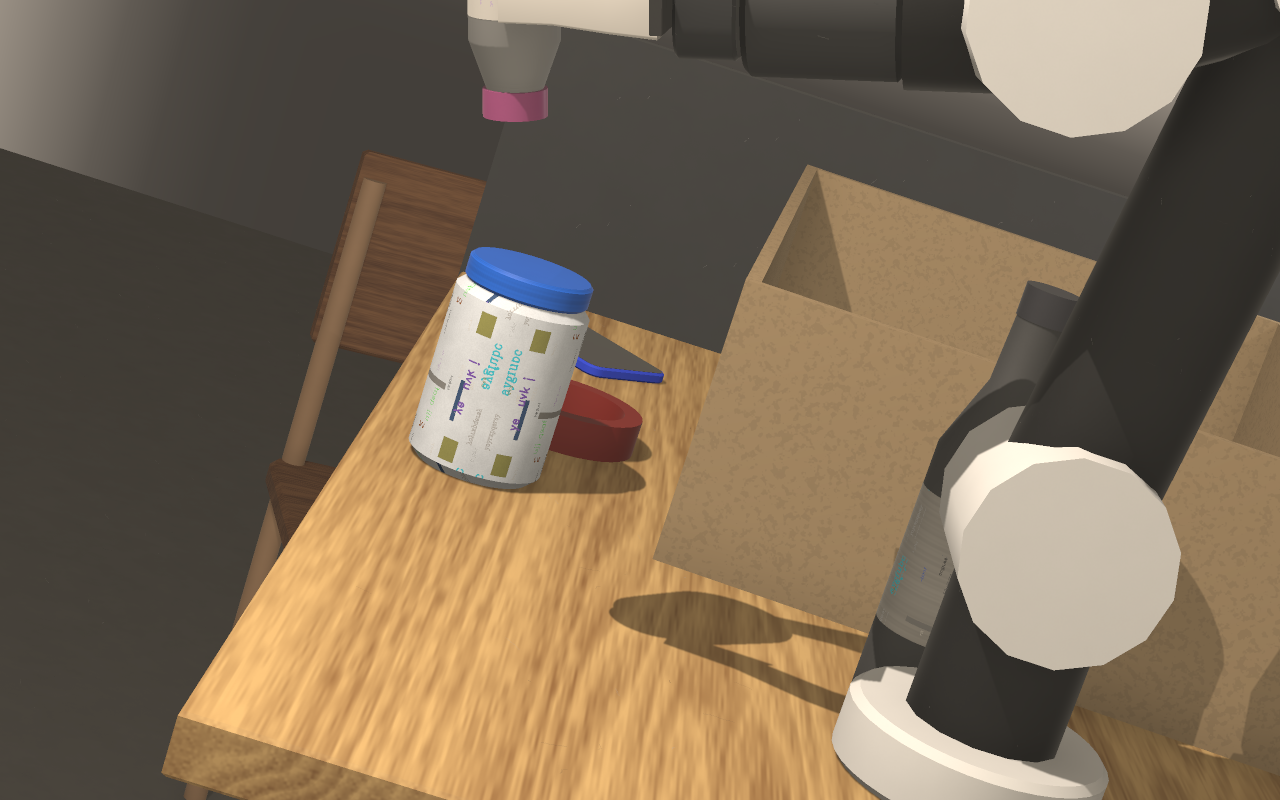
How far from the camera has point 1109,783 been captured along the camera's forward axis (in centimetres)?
122.3

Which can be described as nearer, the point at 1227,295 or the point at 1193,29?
the point at 1193,29

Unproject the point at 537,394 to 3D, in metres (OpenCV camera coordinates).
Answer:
(-0.059, -0.003, 1.365)

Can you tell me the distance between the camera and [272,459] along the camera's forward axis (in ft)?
14.301

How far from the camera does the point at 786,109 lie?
203.3 centimetres

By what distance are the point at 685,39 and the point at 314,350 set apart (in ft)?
6.056

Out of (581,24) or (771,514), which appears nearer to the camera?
(581,24)

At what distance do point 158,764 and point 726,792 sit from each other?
209.7cm

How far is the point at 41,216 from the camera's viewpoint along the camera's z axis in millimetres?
5563

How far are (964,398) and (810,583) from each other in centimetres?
13.7

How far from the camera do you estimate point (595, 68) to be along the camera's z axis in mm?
2032

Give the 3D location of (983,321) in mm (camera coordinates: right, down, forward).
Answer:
(275, -63, 1887)

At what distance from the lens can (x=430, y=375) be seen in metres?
1.384

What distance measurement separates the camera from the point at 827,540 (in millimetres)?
1330

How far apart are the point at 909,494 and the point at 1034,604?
0.256m

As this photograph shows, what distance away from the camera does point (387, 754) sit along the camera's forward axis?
0.977m

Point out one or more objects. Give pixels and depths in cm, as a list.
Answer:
- jar (501, 368): 135.3 cm

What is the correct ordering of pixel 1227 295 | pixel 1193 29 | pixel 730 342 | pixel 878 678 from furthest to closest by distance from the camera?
pixel 730 342
pixel 878 678
pixel 1227 295
pixel 1193 29
